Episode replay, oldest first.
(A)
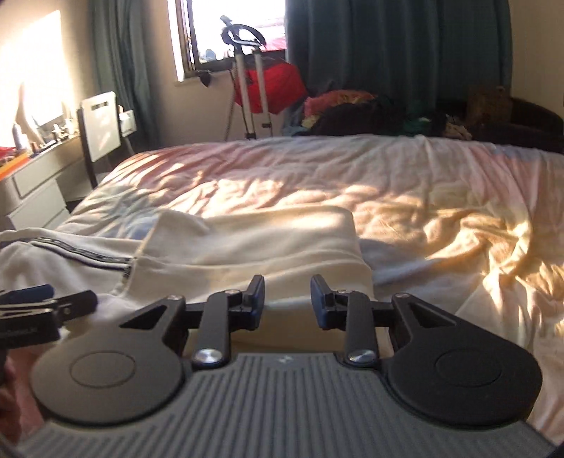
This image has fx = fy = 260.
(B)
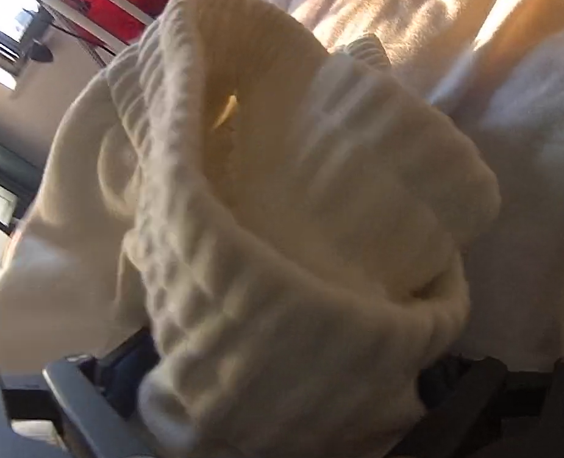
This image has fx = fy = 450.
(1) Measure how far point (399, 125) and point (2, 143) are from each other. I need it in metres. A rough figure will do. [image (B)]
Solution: 2.1
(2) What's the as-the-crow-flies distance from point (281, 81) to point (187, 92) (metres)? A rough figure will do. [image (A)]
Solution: 0.8
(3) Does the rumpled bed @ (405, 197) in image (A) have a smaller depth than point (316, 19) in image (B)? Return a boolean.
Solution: False
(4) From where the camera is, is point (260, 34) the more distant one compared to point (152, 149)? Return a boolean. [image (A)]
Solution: False
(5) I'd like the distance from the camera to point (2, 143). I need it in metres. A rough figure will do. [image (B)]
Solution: 1.7
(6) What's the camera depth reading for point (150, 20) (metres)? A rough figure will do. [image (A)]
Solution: 1.3
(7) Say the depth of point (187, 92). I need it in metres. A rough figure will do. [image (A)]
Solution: 1.6
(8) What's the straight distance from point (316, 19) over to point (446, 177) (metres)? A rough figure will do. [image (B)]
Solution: 0.3
